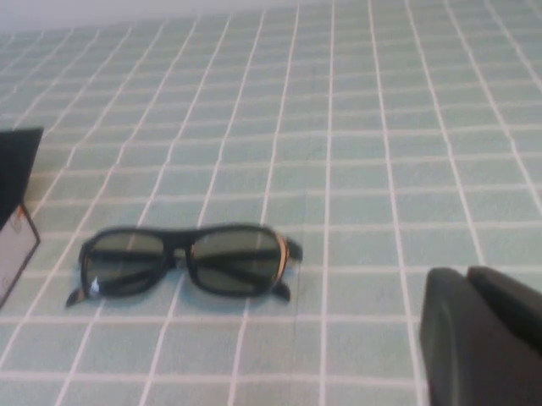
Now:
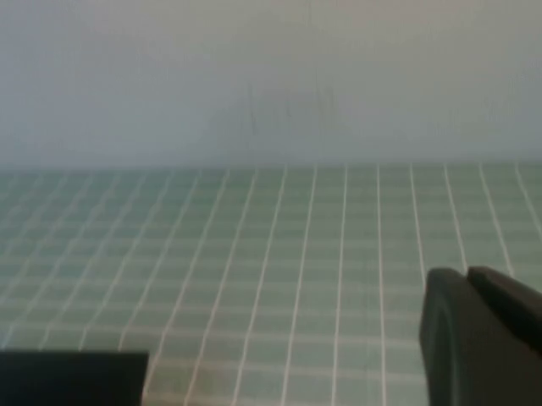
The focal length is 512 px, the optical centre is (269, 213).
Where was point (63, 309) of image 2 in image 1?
out of view
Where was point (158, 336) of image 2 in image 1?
[69, 155]
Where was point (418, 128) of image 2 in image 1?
out of view
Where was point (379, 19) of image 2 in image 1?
out of view
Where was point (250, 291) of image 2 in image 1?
[181, 116]
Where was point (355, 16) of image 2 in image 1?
out of view
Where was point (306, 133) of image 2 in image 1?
out of view
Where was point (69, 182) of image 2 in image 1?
out of view
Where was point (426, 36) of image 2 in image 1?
out of view
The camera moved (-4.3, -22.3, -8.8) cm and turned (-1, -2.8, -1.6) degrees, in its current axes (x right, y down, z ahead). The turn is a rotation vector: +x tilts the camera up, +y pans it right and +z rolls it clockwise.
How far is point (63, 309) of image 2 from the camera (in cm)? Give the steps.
Same point in image 1: out of view, so can't triangulate
Depth ≈ 69.0 cm
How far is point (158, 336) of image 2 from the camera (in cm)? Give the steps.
Same point in image 1: (69, 155)
Lens distortion: small
Corrected for the turn = (69, 155) rotated by (1, 2.8, 1.6) degrees = (99, 142)
Parallax in y = 142 − 336 = -194 px
Pixels from centre = 142 − 213 = -71 px
Depth = (focal length × move down − pixels from centre × move ahead) / parallax = (512 × (-22.3) − (-71) × (-8.8)) / (-194) = (-11417.6 − 624.8) / (-194) = -12042.4 / (-194) = 62.1 cm
